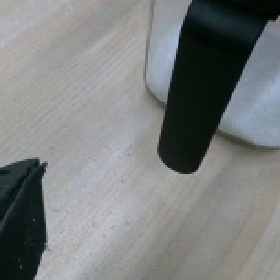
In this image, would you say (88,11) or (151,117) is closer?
(151,117)

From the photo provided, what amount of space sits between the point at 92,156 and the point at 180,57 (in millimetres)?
66

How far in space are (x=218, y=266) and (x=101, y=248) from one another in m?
0.041

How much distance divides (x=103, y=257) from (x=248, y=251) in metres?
0.051

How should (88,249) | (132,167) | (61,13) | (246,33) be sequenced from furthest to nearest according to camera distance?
(61,13)
(132,167)
(88,249)
(246,33)

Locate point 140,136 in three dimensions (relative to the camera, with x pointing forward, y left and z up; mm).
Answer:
(165, 0, 1)

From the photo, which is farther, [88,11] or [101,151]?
[88,11]

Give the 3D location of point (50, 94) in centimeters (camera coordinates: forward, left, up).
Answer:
(17.4, 3.9, 2.0)

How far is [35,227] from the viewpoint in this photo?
8.6 cm

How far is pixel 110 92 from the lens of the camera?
0.178 m

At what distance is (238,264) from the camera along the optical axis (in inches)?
5.37

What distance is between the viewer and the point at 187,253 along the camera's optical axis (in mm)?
137

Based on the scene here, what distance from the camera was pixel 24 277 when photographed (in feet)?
0.262

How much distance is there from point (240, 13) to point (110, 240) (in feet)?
0.279

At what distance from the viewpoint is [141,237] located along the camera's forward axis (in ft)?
0.457

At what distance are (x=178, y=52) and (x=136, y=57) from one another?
0.293 feet

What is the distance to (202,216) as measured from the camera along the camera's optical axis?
0.146 meters

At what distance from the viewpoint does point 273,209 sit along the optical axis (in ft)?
0.493

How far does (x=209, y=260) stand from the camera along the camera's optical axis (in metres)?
0.136

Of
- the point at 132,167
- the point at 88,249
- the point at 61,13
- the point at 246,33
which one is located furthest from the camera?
the point at 61,13

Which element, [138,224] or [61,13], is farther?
[61,13]

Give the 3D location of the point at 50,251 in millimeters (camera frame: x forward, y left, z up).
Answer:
(134, 30, -38)

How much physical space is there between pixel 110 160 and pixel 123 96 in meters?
0.034
